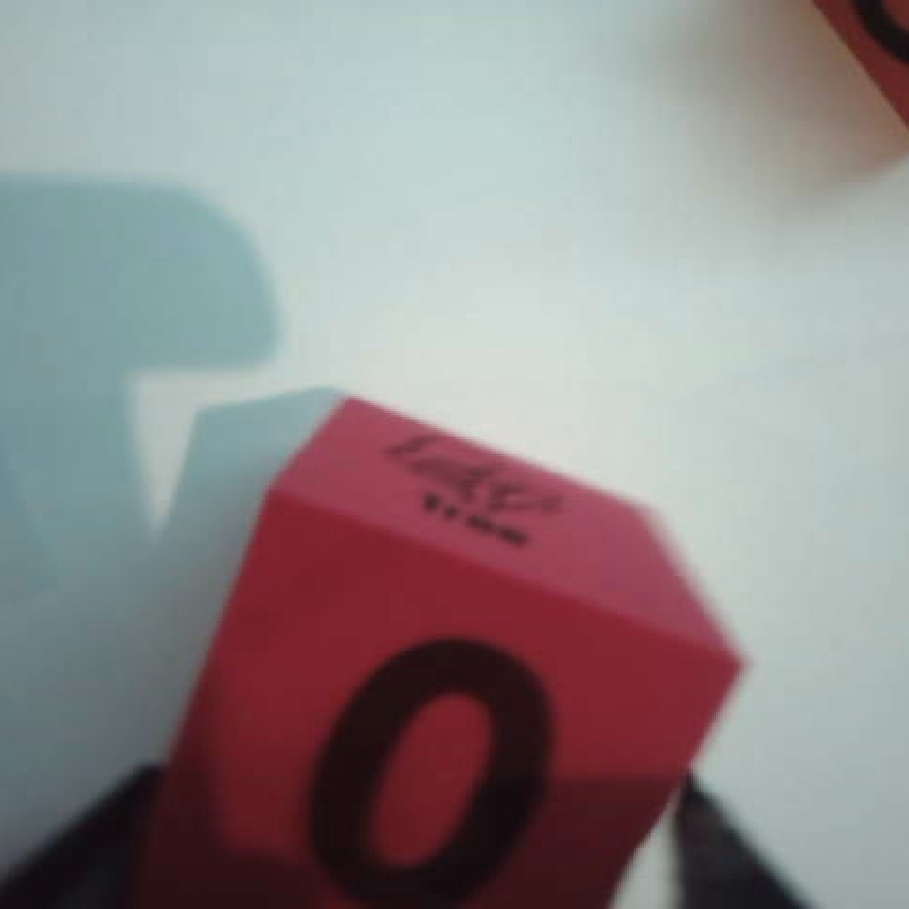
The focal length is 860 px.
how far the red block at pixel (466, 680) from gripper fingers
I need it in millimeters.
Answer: It measures 22 millimeters.
